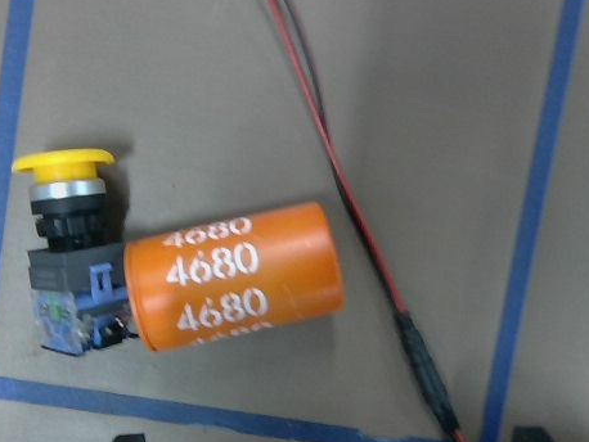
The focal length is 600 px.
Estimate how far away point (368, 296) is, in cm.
27.7
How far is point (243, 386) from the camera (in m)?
0.276
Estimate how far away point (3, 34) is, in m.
0.256
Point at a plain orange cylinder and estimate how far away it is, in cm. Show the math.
Position in the image: (235, 276)
Opposite edges: (129, 298), (335, 256)
Span in the image = √((335 − 129)² + (298 − 256)²) = 210 px
Physical span ≈ 8.0 cm
Depth = focal length × physical span ÷ span in the image = 600 × 8.0 ÷ 210 = 22.9 cm
